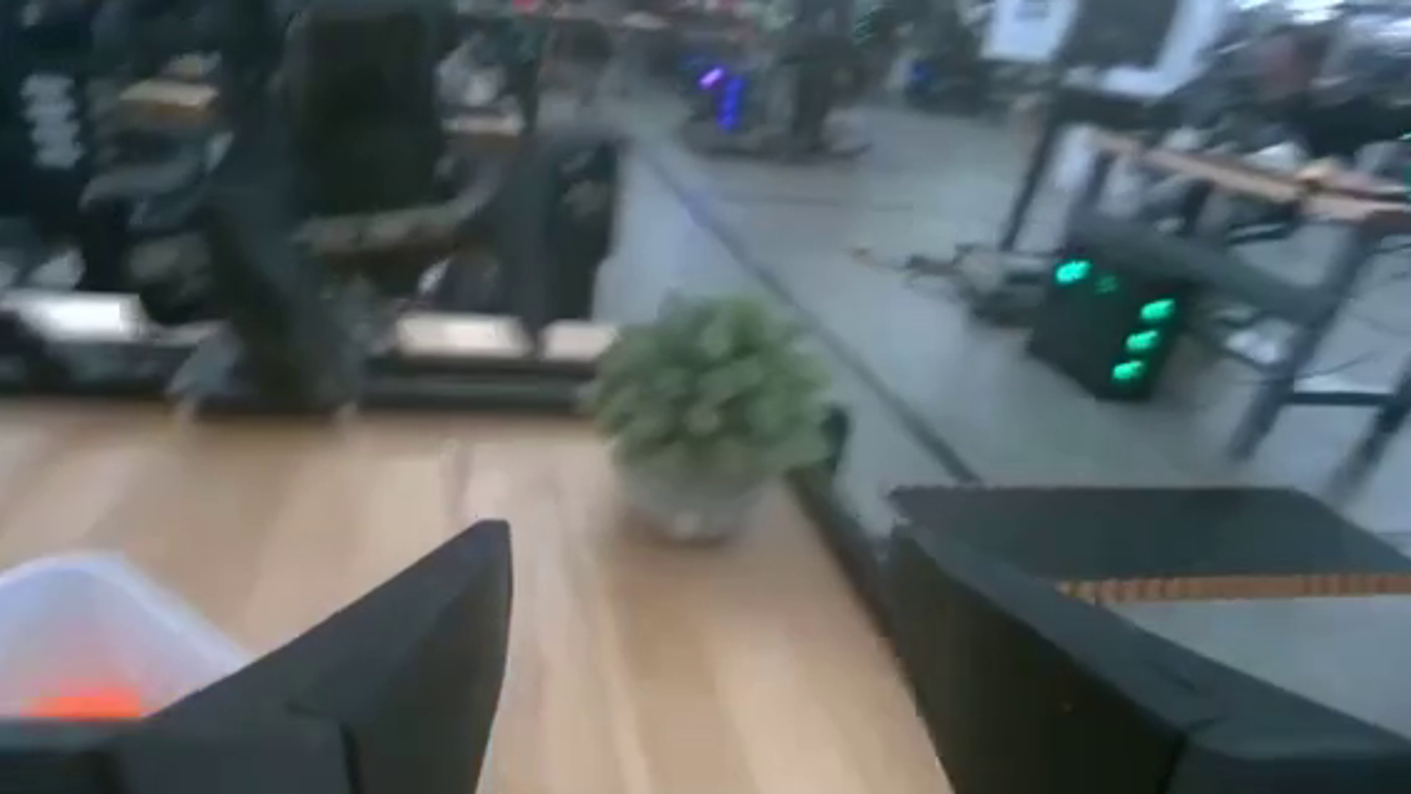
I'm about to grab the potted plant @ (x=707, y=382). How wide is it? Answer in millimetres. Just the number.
132

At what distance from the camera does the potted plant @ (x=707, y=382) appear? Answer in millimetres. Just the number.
442

